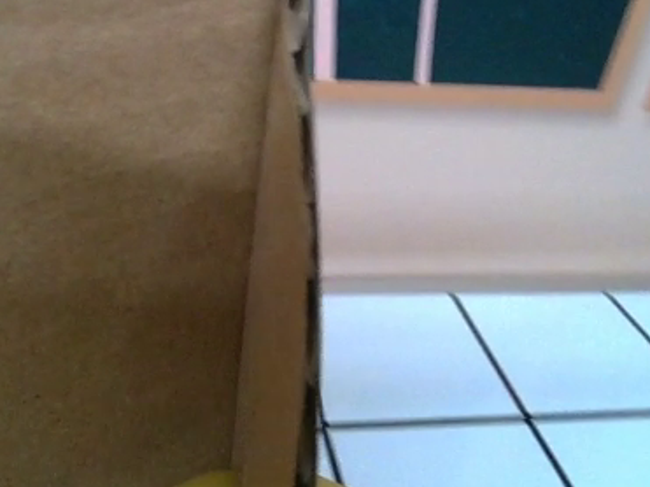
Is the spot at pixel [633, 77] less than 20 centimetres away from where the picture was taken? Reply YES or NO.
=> NO
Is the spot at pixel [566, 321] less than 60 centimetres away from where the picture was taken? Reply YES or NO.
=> YES
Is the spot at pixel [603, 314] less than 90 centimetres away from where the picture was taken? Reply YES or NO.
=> YES
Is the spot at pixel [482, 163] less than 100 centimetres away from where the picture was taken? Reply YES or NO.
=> YES
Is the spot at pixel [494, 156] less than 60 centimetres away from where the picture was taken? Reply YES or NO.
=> YES
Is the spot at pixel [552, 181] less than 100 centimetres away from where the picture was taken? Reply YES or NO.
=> YES
